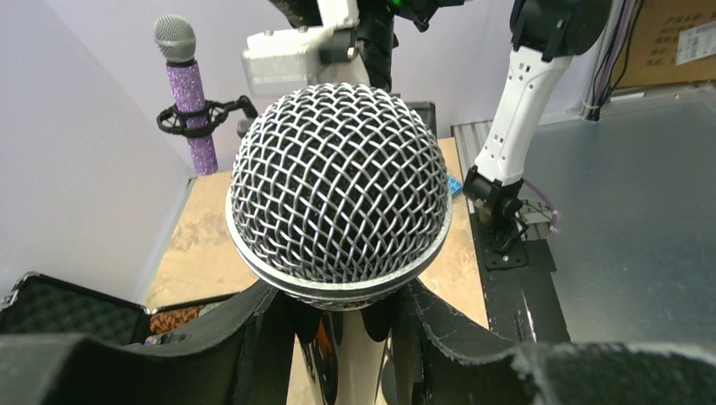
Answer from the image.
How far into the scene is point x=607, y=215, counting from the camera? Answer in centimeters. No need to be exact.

65 cm

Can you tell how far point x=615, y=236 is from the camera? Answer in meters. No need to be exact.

0.62 m

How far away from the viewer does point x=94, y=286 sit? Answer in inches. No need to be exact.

28 in

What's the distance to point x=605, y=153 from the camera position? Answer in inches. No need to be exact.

29 in

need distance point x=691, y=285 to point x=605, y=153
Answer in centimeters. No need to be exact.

29 cm

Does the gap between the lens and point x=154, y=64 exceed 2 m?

no

